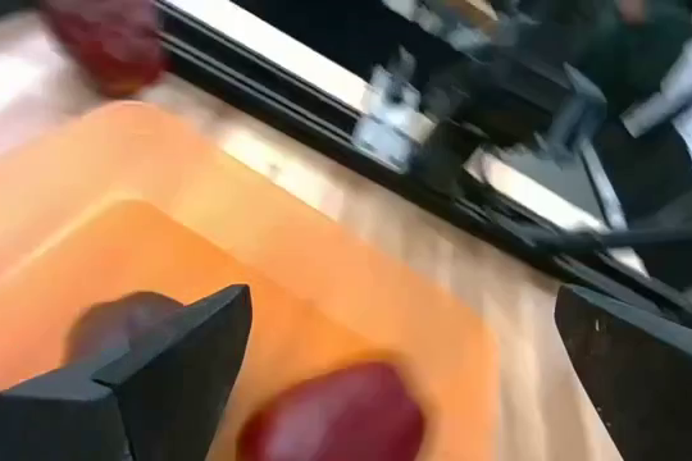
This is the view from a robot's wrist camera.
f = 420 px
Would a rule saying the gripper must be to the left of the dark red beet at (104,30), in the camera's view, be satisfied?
No

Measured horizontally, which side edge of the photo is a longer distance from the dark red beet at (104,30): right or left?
Right

